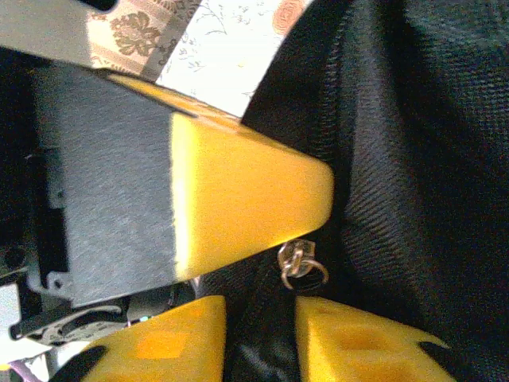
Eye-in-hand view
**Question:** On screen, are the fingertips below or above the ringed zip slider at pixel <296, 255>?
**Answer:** below

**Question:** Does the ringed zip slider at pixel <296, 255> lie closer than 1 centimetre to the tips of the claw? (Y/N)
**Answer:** N

